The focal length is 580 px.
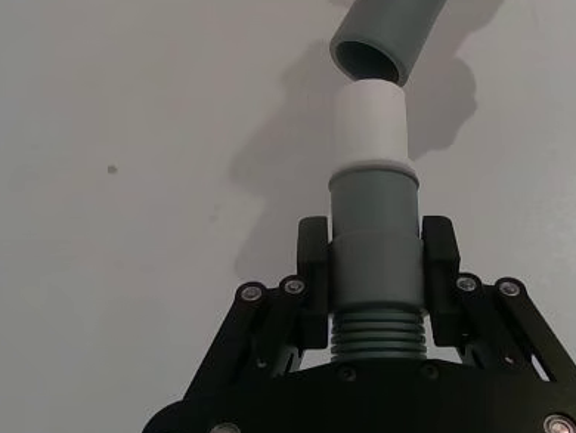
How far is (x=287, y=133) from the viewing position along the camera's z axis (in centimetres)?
28.1

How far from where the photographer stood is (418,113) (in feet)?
0.877

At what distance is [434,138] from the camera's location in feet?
0.859

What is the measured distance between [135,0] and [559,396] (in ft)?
0.989

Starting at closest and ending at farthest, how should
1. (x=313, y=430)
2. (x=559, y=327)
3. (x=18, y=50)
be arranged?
(x=313, y=430), (x=559, y=327), (x=18, y=50)

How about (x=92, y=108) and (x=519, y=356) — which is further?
(x=92, y=108)

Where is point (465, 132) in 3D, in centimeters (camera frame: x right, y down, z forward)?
(8.2, -3.9, 26.0)

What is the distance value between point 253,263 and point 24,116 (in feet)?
0.467

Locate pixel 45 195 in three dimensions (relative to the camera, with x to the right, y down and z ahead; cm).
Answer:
(-11.1, -1.0, 28.0)

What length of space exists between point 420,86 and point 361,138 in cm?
13.0

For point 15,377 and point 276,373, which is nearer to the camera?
point 276,373

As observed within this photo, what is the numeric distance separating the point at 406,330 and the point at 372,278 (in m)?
0.015

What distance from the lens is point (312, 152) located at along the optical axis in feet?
0.904

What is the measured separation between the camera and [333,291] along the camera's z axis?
0.483 ft

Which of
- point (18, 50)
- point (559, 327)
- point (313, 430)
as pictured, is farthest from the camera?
point (18, 50)

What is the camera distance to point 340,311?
0.476ft

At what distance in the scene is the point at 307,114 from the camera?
0.282m

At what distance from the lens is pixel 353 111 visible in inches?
6.37

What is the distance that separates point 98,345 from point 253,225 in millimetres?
79

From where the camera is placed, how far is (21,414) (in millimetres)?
238

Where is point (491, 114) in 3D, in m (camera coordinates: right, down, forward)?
(0.095, -0.048, 0.261)

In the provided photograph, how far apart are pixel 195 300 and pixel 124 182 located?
0.226 ft
